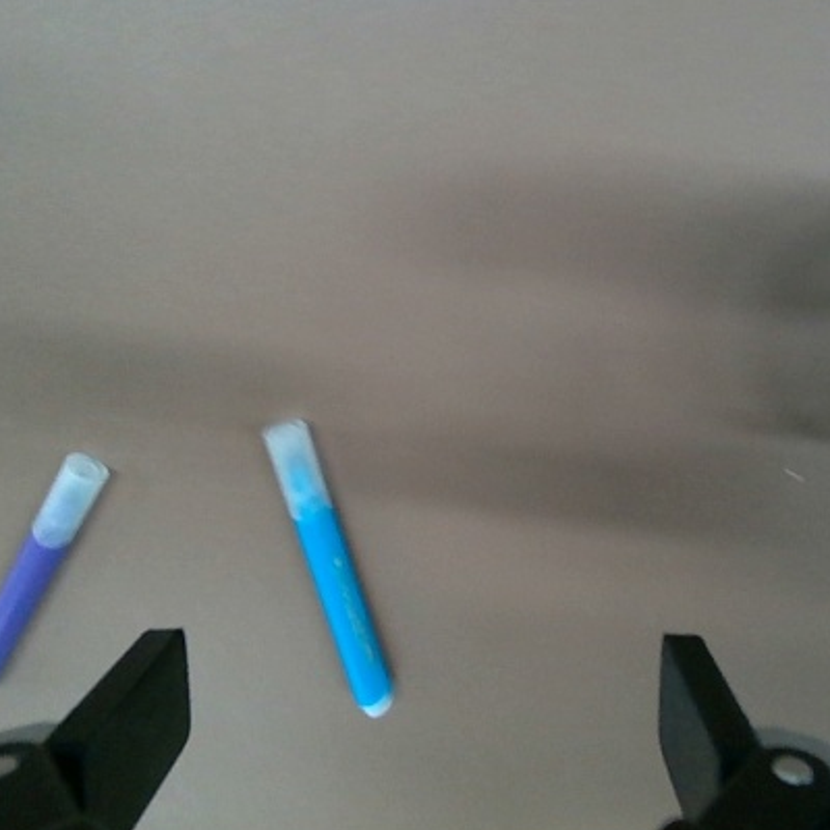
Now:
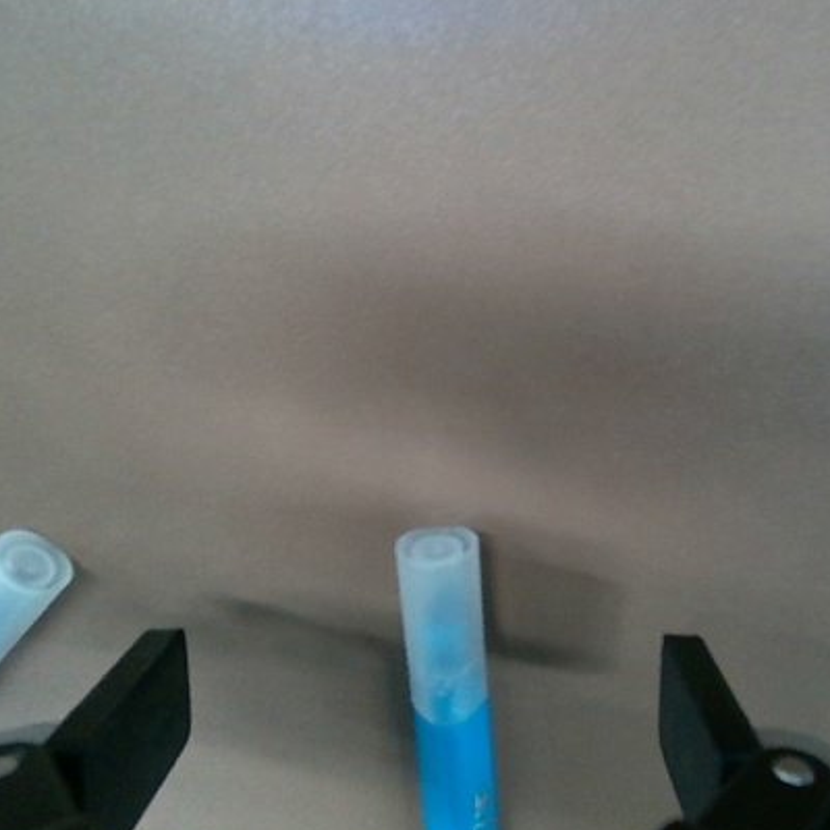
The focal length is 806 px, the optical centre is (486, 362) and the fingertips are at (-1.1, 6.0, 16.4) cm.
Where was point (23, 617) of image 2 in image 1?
[89, 496]
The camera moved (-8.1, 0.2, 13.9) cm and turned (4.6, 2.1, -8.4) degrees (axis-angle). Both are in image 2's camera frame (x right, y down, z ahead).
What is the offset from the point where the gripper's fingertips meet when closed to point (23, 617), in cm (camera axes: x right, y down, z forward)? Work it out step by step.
Same point in image 1: (89, 496)
Lens distortion: small
Corrected for the turn = (89, 496) rotated by (-4.6, -2.1, 8.4) degrees = (25, 502)
Parallax in y = 502 - 617 = -115 px
Pixels from centre = 502 - 362 = 140 px
Depth = (focal length * move down - pixels from centre * move ahead) / parallax = (806 * 0.2 - 140 * 13.9) / (-115) = (161.2 - 1946) / (-115) = -1784.8 / (-115) = 15.5 cm
Right of the camera ≈ -9.0 cm
Down from the camera ≈ 5.0 cm
From the fingertips = (right, down, depth) - fingertips = (-9.0, 5.0, 15.5) - (-1.1, 6.0, 16.4) = (-7.9, -1.0, -0.9) cm
Is that point where the fingertips would close? no
